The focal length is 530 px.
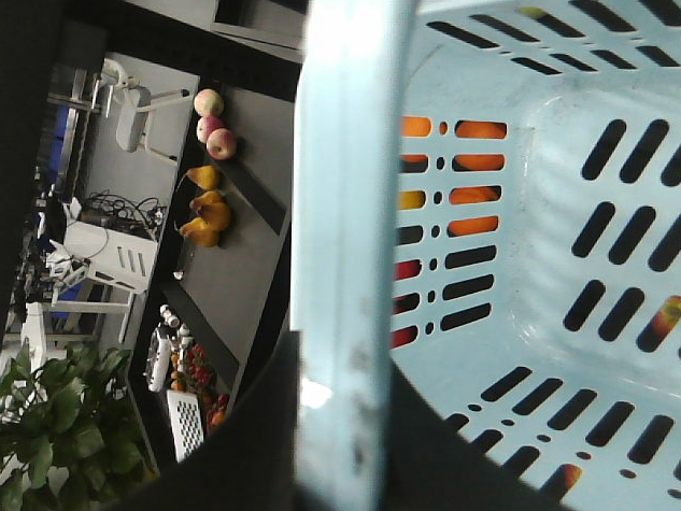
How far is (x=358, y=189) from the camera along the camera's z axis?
7.4 centimetres

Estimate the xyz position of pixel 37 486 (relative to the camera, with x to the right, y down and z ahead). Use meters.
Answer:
(-1.211, 0.922, 2.158)

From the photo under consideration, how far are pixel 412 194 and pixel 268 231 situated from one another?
93.7 centimetres

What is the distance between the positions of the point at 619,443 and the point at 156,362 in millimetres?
1487

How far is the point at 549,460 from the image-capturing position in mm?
249

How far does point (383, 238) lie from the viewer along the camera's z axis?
74 mm

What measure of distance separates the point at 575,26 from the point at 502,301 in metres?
0.163

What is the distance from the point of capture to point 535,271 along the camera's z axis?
29.9 centimetres

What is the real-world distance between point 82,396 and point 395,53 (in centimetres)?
252.4

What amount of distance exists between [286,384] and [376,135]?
0.041 metres

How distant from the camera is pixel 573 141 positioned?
10.78 inches

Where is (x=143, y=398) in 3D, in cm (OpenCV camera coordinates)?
(-60.0, 43.6, 164.4)

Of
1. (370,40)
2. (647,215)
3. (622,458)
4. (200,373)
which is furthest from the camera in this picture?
(200,373)

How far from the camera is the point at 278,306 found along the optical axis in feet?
3.488

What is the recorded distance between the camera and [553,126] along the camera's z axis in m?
0.275

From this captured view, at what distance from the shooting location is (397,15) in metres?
0.070

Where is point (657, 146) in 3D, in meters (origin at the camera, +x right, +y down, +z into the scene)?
(0.150, -0.052, 0.256)

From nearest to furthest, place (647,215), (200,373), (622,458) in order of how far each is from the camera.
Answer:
(622,458), (647,215), (200,373)

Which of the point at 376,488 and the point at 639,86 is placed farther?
the point at 639,86

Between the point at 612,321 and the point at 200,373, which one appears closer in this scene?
the point at 612,321

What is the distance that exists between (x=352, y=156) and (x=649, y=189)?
9.46 inches

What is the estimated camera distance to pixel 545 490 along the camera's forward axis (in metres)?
0.234

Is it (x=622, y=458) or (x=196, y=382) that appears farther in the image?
(x=196, y=382)
